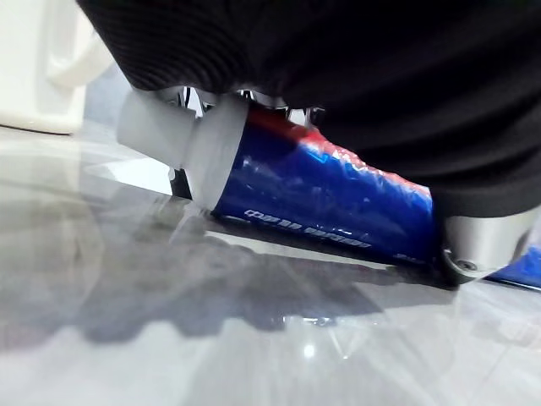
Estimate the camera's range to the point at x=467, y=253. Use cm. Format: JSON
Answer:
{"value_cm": 8.4}
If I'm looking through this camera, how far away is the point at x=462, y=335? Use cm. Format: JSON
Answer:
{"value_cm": 8.2}
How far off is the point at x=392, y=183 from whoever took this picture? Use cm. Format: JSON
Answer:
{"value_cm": 8.8}
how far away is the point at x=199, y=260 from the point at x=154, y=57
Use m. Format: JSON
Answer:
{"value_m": 0.053}
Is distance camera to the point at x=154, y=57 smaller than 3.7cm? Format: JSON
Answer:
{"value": false}
